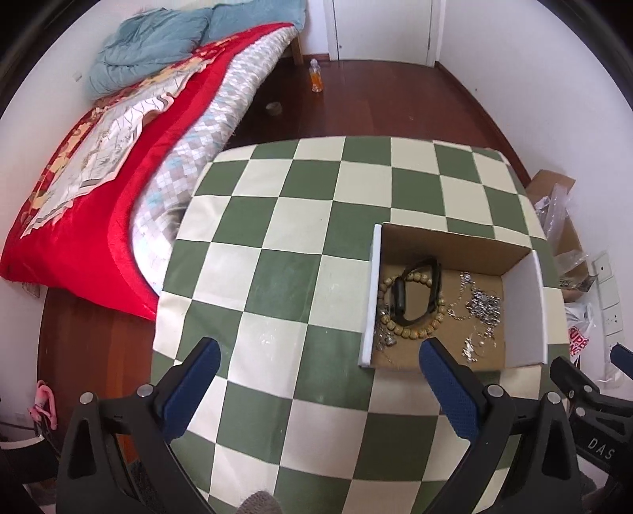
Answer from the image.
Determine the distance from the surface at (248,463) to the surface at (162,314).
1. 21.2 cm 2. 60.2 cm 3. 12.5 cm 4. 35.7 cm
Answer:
1.
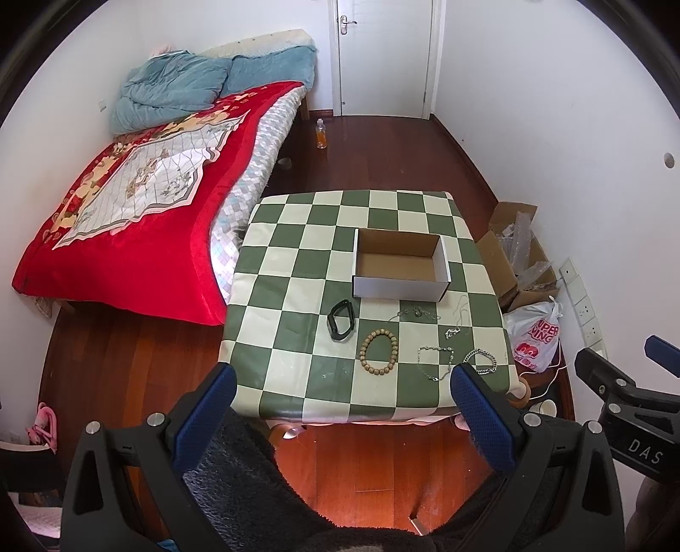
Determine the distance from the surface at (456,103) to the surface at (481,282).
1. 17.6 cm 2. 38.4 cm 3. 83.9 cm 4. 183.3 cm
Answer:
4.
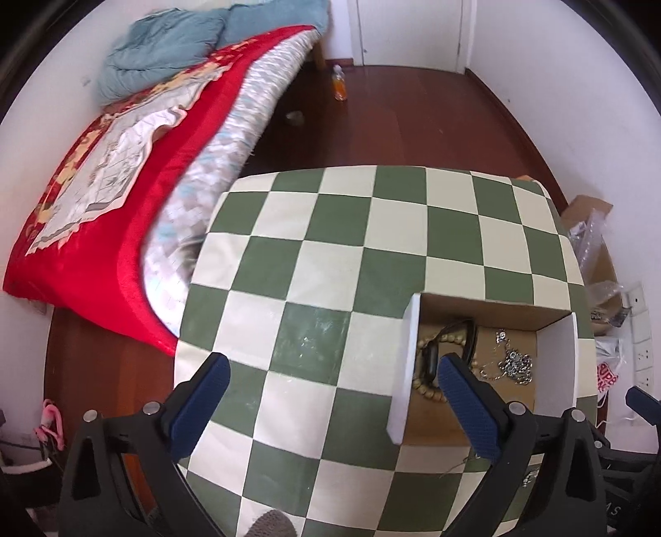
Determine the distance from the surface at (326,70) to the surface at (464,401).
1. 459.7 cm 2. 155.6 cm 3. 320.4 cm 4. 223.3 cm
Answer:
4.
